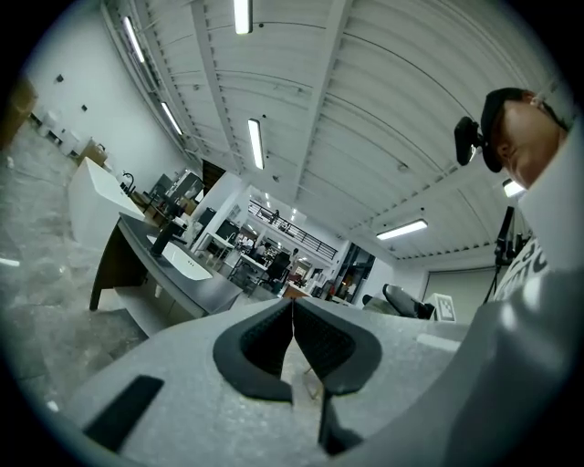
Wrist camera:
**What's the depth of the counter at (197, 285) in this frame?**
1.8 ft

